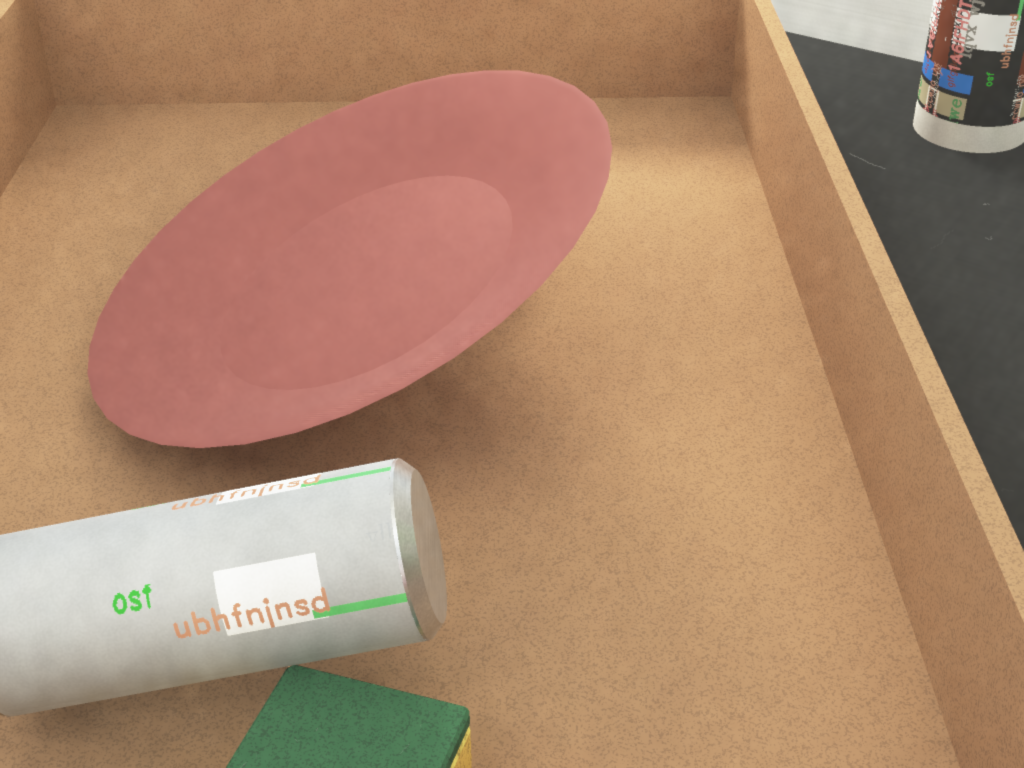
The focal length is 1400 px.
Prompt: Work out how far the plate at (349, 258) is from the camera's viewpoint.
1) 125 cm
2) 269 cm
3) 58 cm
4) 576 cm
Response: 3) 58 cm

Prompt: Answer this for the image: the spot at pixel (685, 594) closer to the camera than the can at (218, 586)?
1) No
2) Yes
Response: 1) No

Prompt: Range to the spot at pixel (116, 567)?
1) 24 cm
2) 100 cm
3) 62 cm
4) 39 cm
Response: 4) 39 cm

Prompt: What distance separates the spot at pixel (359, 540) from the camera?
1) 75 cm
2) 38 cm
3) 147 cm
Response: 2) 38 cm

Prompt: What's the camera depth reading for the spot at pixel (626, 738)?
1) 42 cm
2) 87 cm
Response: 1) 42 cm

